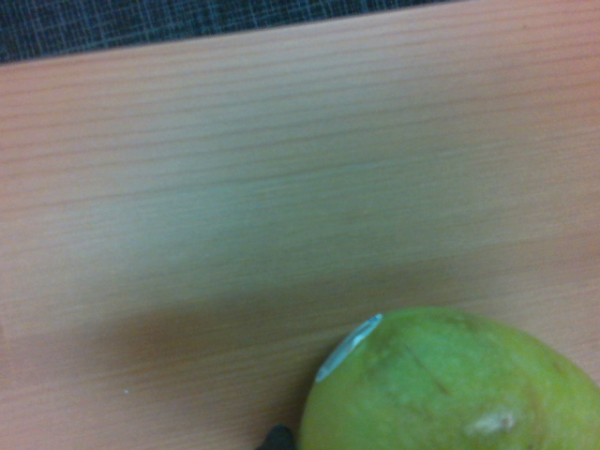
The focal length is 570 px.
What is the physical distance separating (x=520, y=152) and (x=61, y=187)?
94 millimetres

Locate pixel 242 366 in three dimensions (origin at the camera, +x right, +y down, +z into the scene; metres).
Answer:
(-0.012, 0.029, 0.119)

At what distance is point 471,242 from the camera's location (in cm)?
12.2

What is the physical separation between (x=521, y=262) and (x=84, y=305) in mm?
92

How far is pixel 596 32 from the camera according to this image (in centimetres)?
12.0

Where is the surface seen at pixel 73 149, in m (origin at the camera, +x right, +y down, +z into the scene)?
(-0.043, -0.015, 0.109)

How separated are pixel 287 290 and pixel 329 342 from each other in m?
0.01

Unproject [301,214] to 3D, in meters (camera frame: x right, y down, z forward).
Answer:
(0.000, -0.003, 0.117)

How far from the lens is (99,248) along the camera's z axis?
0.11 meters

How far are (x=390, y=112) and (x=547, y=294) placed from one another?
0.05m

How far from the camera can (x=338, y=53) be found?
0.371 ft

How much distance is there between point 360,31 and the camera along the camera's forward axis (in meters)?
0.11

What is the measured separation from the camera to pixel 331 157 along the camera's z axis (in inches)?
4.56

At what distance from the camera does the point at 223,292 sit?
117mm

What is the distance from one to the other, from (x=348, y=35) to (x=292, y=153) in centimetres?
2.6

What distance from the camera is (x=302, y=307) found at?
0.12 m

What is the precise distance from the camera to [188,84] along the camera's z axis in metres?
0.11

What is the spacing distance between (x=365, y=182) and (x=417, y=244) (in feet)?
0.06
